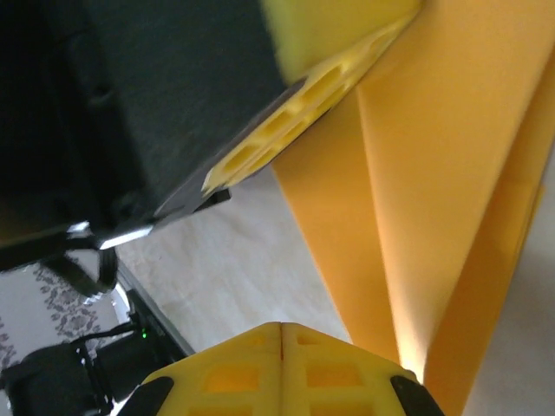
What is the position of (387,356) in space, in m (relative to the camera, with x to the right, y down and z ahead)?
(0.036, 0.048, 0.113)

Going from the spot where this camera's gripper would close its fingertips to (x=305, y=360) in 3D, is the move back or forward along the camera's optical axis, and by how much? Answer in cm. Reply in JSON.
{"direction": "back", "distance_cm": 2.3}

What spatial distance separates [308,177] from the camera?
0.394 feet

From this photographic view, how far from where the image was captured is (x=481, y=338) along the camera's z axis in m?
0.086

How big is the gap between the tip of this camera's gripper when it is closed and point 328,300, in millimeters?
43

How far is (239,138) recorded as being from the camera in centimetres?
6.0

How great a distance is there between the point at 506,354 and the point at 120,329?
1.296ft

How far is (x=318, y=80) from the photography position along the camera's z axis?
0.065 metres

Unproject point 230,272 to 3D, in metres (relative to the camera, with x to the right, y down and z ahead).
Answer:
(-0.027, 0.035, 0.195)

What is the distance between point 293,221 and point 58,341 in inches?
26.78

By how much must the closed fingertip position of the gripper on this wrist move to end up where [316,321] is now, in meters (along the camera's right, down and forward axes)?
(0.016, 0.011, 0.048)

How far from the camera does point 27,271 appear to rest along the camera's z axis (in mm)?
566

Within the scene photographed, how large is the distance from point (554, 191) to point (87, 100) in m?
0.094

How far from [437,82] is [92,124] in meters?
0.075

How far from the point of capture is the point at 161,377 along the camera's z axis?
6.4 cm

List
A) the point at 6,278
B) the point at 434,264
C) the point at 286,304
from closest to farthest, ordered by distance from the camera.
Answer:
1. the point at 434,264
2. the point at 286,304
3. the point at 6,278

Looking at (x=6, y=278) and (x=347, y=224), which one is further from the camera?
(x=6, y=278)

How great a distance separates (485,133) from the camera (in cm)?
7.1

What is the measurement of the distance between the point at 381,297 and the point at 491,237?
0.138 ft

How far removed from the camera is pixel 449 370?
9.4cm

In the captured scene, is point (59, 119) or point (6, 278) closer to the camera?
point (59, 119)

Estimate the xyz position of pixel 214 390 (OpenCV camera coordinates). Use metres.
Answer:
(-0.012, 0.034, 0.065)

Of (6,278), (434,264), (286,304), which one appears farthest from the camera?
(6,278)

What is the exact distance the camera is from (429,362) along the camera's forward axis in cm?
9.8

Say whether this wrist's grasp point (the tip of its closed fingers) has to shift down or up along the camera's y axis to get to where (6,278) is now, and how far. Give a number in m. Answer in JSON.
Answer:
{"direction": "down", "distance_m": 0.073}

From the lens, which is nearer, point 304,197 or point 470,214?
point 470,214

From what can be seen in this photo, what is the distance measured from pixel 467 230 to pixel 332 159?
45 millimetres
